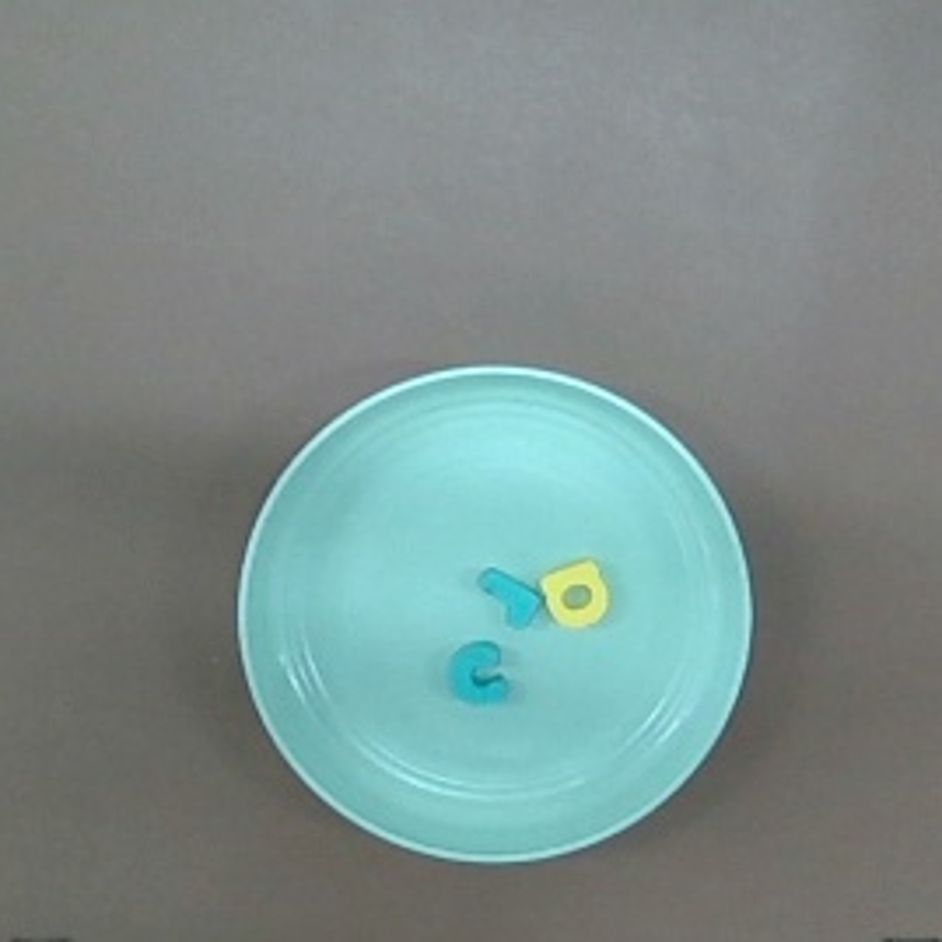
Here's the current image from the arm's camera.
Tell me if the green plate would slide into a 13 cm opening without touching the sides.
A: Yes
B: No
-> B
